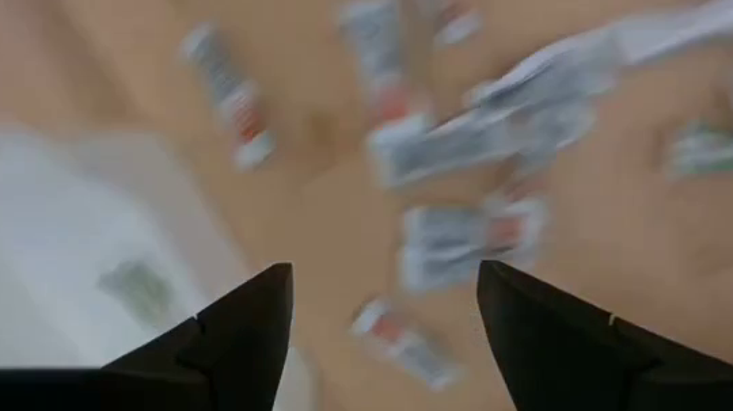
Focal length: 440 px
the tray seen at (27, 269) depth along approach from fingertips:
119 millimeters
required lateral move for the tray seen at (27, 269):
left
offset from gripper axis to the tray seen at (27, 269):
left 186 millimeters; down 65 millimeters
